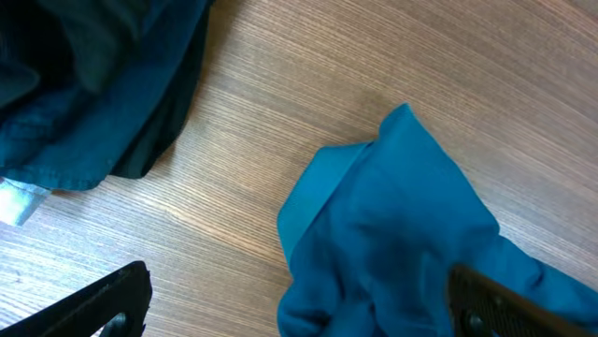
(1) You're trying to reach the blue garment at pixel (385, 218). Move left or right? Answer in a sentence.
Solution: Pretty sure it's right.
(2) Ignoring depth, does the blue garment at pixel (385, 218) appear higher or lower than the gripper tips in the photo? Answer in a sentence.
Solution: In the photo, the blue garment at pixel (385, 218) appears higher than the gripper tips.
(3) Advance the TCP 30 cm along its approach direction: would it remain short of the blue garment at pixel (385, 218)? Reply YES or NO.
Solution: NO
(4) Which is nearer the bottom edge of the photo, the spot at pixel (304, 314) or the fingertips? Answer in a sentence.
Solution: The spot at pixel (304, 314) is closer to the bottom edge than the fingertips.
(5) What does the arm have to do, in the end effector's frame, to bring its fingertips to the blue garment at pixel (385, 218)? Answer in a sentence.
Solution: Move 8.4 cm right, 10.2 cm down and 17.6 cm forward.
